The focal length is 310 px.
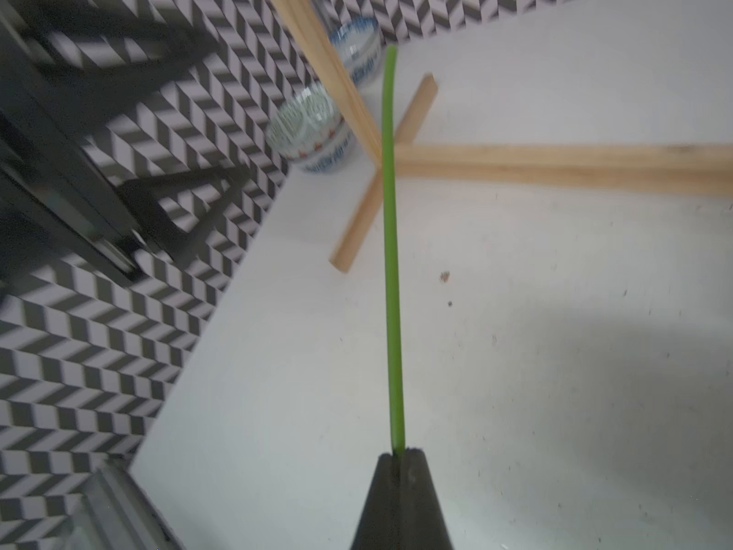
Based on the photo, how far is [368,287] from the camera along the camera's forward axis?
0.332 m

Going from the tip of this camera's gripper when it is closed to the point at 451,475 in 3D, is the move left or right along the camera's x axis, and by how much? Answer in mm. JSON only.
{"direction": "right", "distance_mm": 54}

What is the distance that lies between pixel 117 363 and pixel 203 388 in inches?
4.80

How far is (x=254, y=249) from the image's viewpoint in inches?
18.61

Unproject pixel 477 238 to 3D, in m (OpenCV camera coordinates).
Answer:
(0.108, -0.033, 0.294)

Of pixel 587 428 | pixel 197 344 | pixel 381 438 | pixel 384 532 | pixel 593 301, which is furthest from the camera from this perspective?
pixel 197 344

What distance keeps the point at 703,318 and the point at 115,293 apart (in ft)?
1.872

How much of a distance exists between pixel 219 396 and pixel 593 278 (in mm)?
403

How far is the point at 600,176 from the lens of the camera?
0.244 m

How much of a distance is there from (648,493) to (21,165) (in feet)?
1.114

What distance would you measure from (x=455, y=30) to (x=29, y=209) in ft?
1.765

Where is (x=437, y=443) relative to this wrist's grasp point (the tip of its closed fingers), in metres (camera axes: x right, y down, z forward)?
(0.047, 0.068, 0.141)

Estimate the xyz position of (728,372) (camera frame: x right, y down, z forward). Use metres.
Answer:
(0.222, 0.056, 0.176)

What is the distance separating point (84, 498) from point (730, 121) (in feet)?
2.579

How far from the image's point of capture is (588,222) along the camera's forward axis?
9.97 inches

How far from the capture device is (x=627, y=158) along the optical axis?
0.728 ft

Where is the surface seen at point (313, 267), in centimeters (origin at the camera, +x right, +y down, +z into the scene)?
(-6.4, -0.7, 38.6)

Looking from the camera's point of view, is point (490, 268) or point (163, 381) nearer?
point (490, 268)

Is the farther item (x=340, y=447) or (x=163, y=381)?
(x=163, y=381)

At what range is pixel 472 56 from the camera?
423 millimetres

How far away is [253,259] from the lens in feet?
1.519

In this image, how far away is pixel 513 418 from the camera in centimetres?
21.7

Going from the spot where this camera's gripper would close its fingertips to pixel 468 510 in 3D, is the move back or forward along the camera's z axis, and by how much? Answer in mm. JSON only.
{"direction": "forward", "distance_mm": 113}

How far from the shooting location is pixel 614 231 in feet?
0.789

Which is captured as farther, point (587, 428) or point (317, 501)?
point (317, 501)

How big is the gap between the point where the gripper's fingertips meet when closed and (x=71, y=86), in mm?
171

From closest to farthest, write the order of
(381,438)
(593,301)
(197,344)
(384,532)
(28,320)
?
1. (384,532)
2. (593,301)
3. (381,438)
4. (28,320)
5. (197,344)
